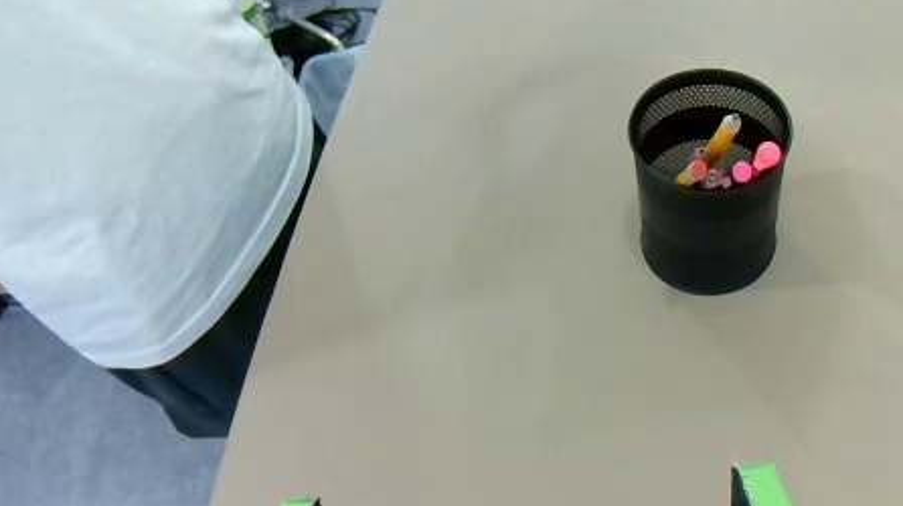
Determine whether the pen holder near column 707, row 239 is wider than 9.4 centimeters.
no
